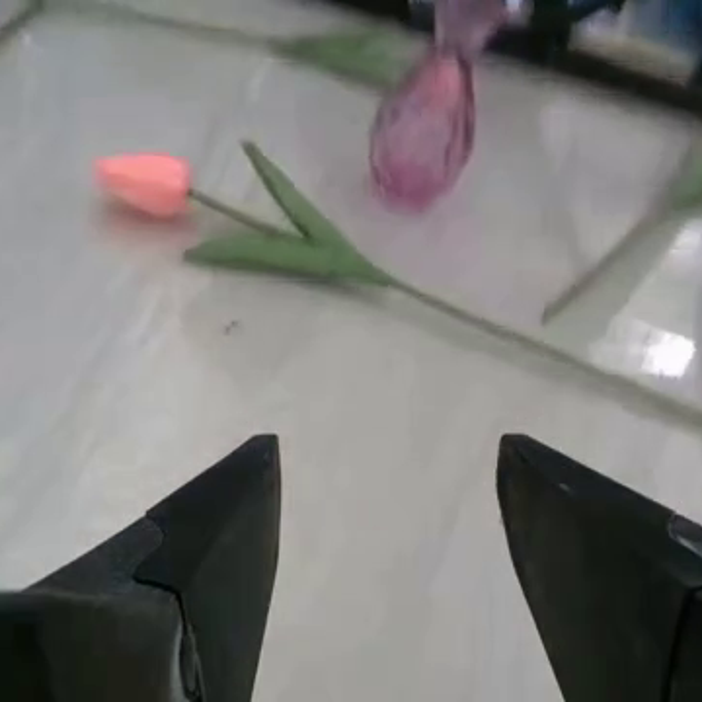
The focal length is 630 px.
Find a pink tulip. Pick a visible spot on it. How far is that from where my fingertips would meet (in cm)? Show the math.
Where the fingertips would meet: at (390, 467), depth ≈ 11.0 cm
Pink tulip: at (145, 178), depth ≈ 30.3 cm
Forward = object depth − fingertip depth = 30.3 − 11.0 = 19.3 cm
Right of the fingertips ≈ -10.0 cm
Down from the fingertips ≈ -10.5 cm
Straight-line distance = √(forward² + right² + down²) = √(19.3² + (-10.0)² + (-10.5)²) = 24.1 cm
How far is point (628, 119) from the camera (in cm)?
55.2
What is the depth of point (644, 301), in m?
0.373
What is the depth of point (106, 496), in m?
0.218
